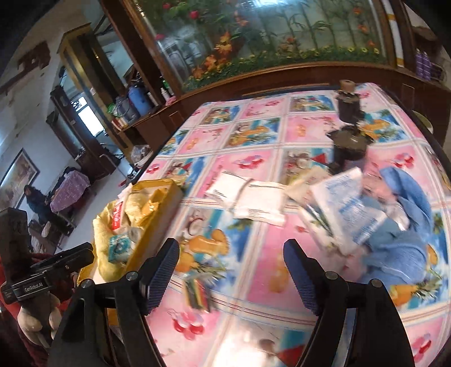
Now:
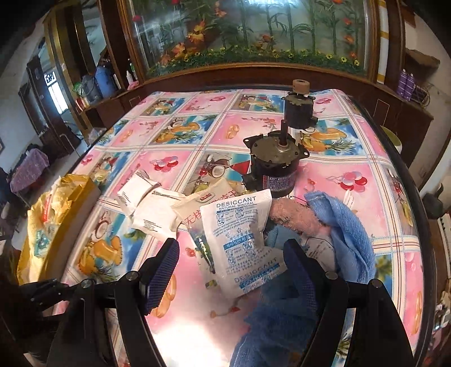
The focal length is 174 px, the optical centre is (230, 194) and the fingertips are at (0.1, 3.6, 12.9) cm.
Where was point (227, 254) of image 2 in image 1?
[344, 217]
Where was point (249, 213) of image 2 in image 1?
[349, 186]
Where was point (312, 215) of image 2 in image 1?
[386, 185]
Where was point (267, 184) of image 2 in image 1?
[348, 167]
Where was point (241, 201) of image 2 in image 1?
[341, 178]
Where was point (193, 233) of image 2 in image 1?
[310, 208]
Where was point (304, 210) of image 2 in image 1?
[381, 181]
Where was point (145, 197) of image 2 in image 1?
[243, 191]
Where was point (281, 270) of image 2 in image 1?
[380, 223]
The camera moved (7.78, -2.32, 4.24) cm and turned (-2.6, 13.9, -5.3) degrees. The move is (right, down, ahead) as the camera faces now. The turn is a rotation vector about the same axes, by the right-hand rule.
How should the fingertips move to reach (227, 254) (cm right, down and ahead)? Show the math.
Same point in image 1: (344, 217)
Lens distortion: too large to triangulate
Depth by eye ≈ 13.3 cm
Right of the camera ≈ -0.2 cm
Down from the camera ≈ 4.8 cm
From the fingertips = (right, down, depth) - fingertips = (-0.2, 4.8, 13.3) - (0.1, 3.6, 12.9) = (-0.3, 1.2, 0.4) cm
Between the fingers? maybe
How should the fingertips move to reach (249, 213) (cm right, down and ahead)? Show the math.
Same point in image 1: (349, 186)
Lens distortion: too large to triangulate
Depth by eye ≈ 14.0 cm
Right of the camera = (x - centre x) × depth / focal length = (249 - 230) × 14.0 / 174 = 1.5 cm
Down from the camera = (y - centre y) × depth / focal length = (213 - 194) × 14.0 / 174 = 1.5 cm
From the fingertips = (right, down, depth) - fingertips = (1.5, 1.5, 14.0) - (0.1, 3.6, 12.9) = (1.4, -2.1, 1.1) cm
Between the fingers? no
